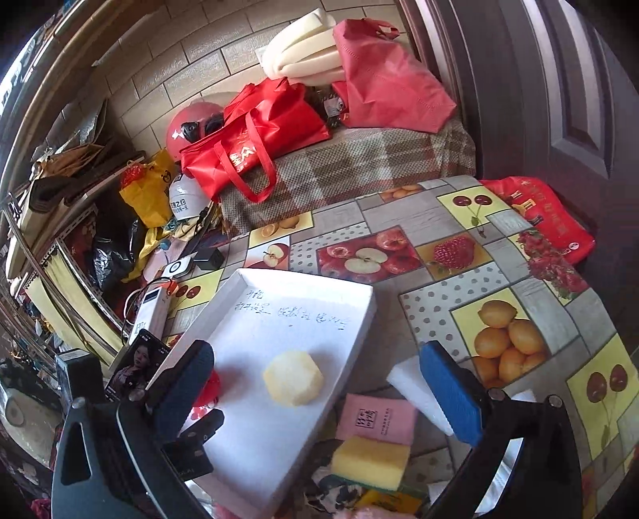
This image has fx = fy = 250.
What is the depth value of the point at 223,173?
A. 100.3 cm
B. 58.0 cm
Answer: B
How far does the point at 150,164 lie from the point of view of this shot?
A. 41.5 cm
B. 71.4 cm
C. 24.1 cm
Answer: B
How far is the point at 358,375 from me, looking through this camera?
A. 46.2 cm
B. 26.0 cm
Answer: B
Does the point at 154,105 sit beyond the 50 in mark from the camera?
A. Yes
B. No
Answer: B
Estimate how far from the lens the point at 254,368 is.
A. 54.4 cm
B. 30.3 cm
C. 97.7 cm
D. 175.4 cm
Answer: B
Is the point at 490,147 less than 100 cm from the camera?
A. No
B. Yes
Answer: B
